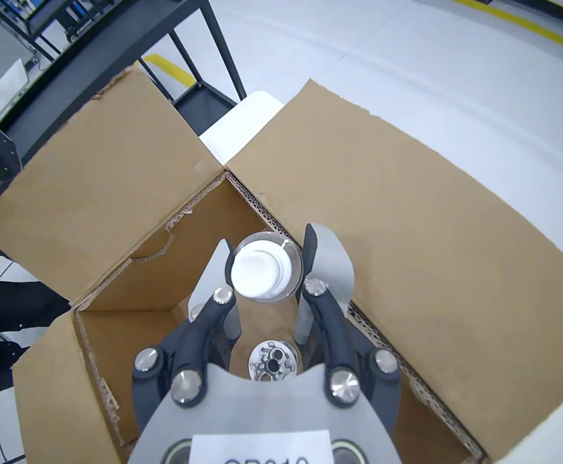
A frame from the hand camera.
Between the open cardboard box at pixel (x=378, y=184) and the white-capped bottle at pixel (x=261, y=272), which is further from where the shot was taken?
The open cardboard box, by depth.
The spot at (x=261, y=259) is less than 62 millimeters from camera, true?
Nope
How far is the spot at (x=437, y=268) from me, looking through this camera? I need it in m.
It's roughly 0.139 meters from the lens.
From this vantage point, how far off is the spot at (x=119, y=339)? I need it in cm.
It's roughly 24.0 centimeters from the lens.
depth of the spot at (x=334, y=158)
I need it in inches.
Around 7.2 inches.
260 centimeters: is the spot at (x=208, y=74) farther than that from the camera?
Nope
